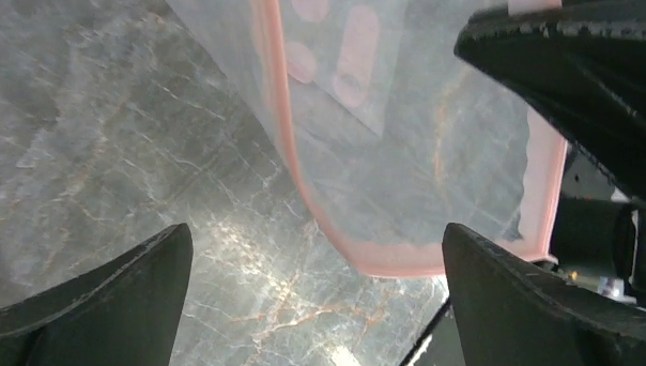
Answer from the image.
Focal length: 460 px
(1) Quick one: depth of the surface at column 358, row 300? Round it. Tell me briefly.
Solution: The surface at column 358, row 300 is at a depth of 30 cm.
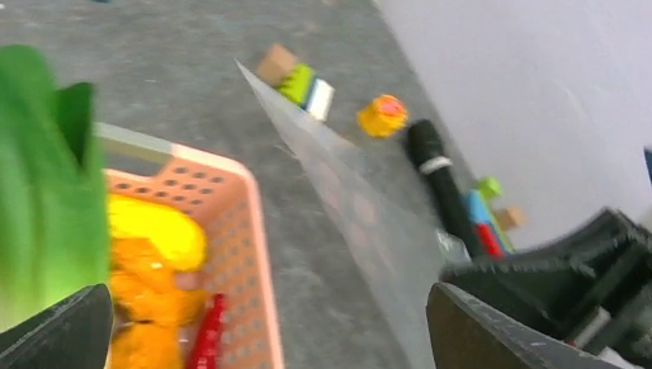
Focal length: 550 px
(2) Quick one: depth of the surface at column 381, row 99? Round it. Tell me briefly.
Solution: The surface at column 381, row 99 is at a depth of 71 cm.
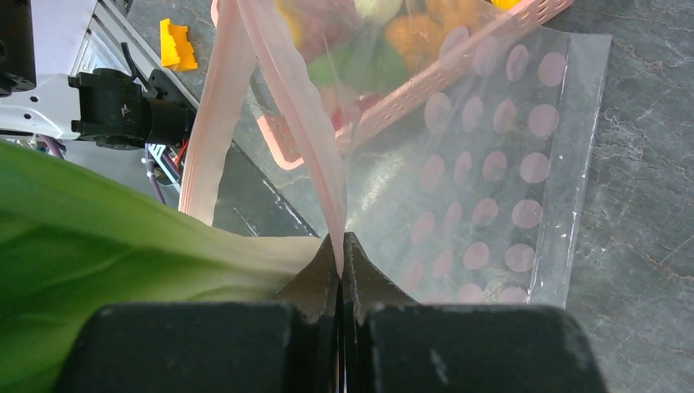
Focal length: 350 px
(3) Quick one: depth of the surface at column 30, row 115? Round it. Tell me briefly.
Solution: The surface at column 30, row 115 is at a depth of 35 cm.
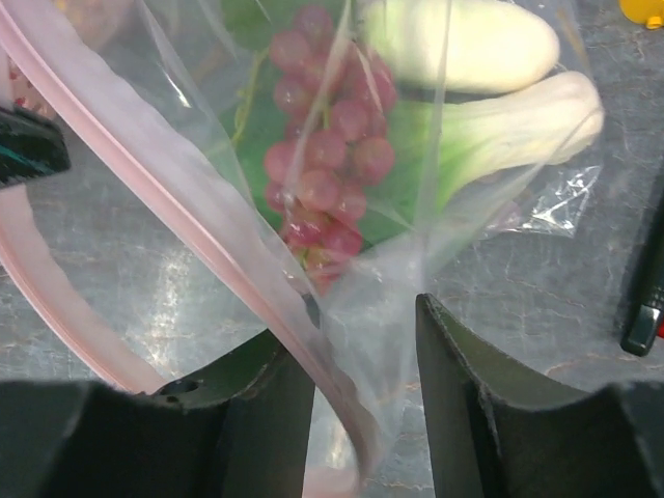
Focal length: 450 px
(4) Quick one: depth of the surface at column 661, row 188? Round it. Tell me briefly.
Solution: The surface at column 661, row 188 is at a depth of 31 cm.
